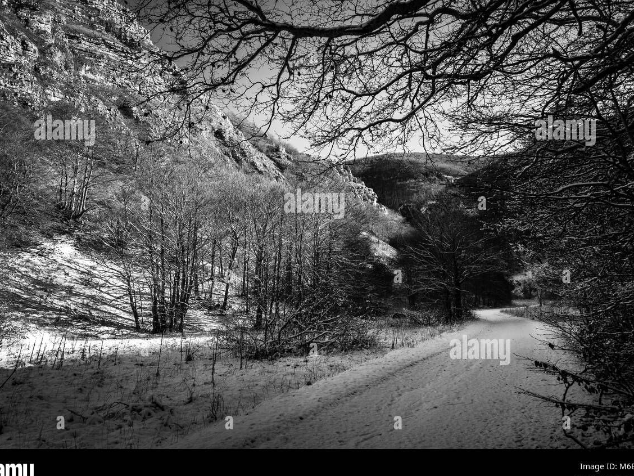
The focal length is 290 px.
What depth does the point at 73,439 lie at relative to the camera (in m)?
4.23

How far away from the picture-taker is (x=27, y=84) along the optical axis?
3252cm

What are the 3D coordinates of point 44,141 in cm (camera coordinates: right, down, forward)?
(-2129, -756, 2245)

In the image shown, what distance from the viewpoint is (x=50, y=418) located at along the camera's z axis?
504 cm

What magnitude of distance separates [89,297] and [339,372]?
1680cm

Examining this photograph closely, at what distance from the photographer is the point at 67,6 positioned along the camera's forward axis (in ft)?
165

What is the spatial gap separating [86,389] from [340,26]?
336 inches

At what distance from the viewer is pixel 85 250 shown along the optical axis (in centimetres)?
2035

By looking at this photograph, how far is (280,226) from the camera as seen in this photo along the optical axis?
18792 mm

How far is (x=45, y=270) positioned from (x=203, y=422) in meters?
18.9

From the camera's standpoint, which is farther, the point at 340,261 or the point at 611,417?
the point at 340,261

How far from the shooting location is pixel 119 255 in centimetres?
1607

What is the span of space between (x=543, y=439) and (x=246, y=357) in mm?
8064

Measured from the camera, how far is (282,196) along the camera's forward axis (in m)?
20.3

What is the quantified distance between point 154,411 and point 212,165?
25.2 meters

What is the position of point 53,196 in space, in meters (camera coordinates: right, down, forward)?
(-20.80, -3.34, 22.81)

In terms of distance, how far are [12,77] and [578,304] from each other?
5073cm

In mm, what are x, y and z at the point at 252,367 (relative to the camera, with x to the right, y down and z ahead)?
(-1872, 3708, 8520)

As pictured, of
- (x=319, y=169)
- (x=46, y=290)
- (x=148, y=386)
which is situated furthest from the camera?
(x=46, y=290)

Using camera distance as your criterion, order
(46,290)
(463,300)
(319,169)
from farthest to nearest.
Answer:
(463,300), (46,290), (319,169)

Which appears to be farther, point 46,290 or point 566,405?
point 46,290

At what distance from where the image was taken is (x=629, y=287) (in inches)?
160

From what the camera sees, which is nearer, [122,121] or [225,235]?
[225,235]
